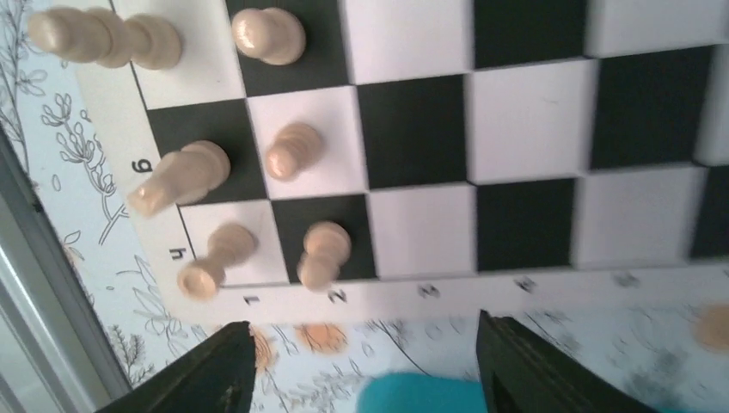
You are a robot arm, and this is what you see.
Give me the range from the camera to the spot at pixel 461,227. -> 136 millimeters, roughly.
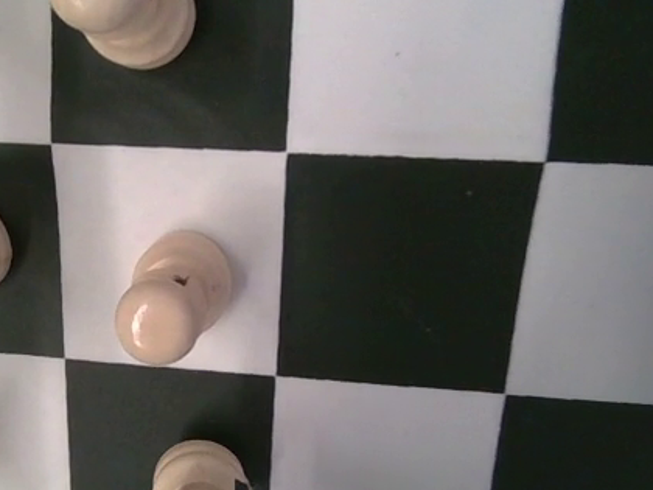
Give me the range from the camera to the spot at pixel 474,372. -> 112 millimeters, roughly.
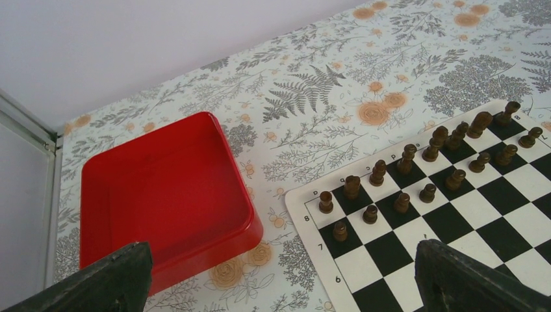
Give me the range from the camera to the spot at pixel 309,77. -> 473 millimeters, roughly.
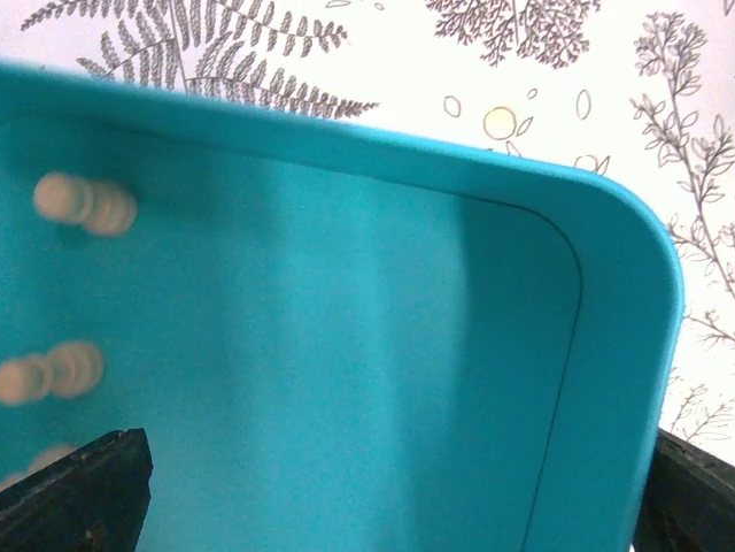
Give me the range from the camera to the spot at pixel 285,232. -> 138 millimeters, roughly.
